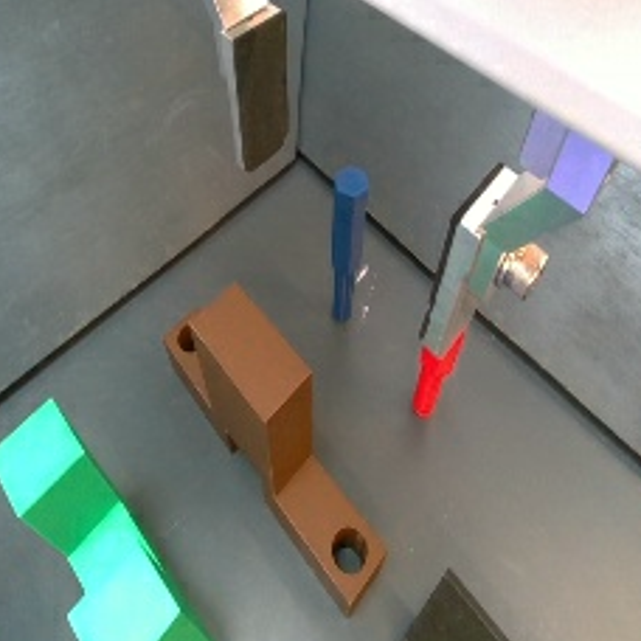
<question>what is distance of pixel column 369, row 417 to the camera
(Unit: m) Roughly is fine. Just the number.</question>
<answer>0.31</answer>
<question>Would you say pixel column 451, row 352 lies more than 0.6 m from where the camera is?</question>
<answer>No.</answer>
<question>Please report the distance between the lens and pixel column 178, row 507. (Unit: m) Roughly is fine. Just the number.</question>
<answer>0.28</answer>
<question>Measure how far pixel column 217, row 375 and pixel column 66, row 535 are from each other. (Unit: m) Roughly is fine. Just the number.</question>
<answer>0.09</answer>
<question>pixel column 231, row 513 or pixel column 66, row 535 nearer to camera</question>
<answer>pixel column 66, row 535</answer>
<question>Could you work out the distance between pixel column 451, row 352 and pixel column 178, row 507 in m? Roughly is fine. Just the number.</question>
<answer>0.19</answer>
